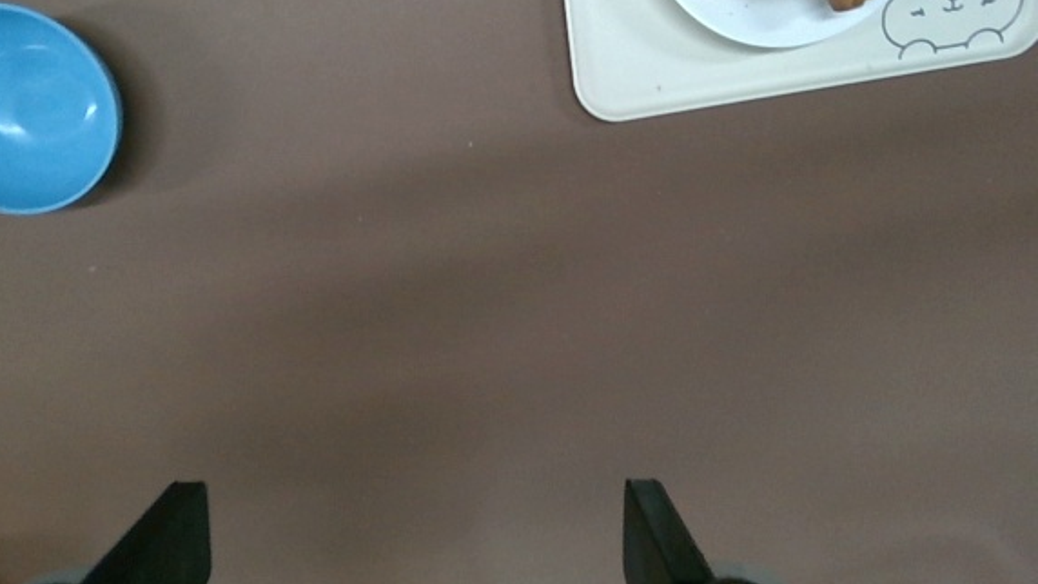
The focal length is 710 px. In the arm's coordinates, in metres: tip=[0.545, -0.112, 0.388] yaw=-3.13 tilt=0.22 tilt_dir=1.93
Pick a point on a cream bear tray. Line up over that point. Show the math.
Cream bear tray: at (645, 58)
Going straight down, the gripper lands at: (410, 166)
Error right in the picture: about 0.179 m
Error up in the picture: about 0.074 m
Picture right, in the arm's axes = (cos(yaw), sin(yaw)) = (cos(-3.13), sin(-3.13)) = (-1.000, -0.012)
Picture up, in the arm's axes = (-sin(yaw), cos(yaw)) = (0.012, -1.000)
Move = error right * picture right + error up * picture up = 0.179 * (-1.000, -0.012) + 0.074 * (0.012, -1.000) = (-0.178, -0.076) m
Target = tip + move = (0.545, -0.112) + (-0.178, -0.076) = (0.367, -0.188) m
Length of the move = sqrt((-0.178)^2 + (-0.076)^2) = 0.194 m
Lined up before moving (within 0.02 m)? 0.194 >= 0.02, so no
